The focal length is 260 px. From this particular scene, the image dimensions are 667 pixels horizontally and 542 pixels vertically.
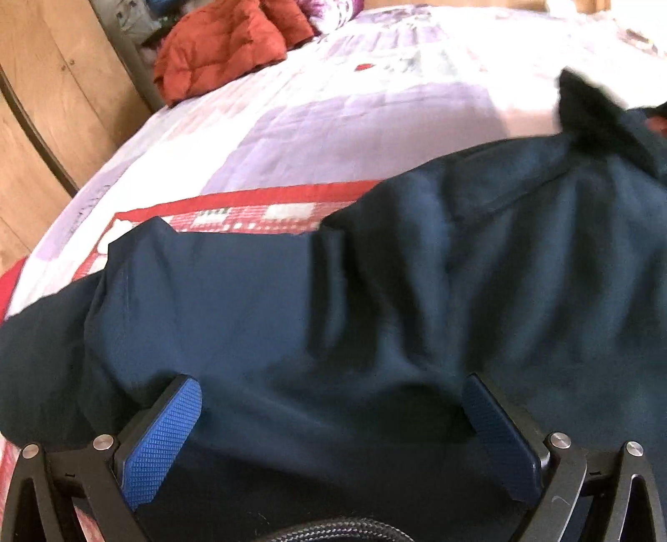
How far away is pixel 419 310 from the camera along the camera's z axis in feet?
0.325

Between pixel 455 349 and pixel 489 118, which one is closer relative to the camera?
pixel 455 349

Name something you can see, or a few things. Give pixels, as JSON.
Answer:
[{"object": "quilted bed", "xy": [334, 125]}, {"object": "puffy navy-blue jacket", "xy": [375, 292]}]

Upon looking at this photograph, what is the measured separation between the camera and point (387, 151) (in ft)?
0.529

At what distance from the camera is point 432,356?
3.77 inches

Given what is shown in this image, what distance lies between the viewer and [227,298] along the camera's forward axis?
0.385 feet

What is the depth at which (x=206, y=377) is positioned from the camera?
0.105 m

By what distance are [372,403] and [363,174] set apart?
12.8cm

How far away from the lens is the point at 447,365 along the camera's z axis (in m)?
0.095

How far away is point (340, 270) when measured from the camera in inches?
4.60

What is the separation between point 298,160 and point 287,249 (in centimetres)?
9.3

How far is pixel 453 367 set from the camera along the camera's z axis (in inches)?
3.71

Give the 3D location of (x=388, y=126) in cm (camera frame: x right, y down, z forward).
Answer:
(4.3, -10.8, 17.6)

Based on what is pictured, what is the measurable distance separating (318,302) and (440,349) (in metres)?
0.055

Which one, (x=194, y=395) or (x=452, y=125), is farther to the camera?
(x=452, y=125)

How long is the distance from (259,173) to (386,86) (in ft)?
0.520

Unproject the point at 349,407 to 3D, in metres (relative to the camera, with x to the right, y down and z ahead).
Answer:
(0.007, 0.055, 0.094)

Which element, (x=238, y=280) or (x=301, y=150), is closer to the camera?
(x=238, y=280)
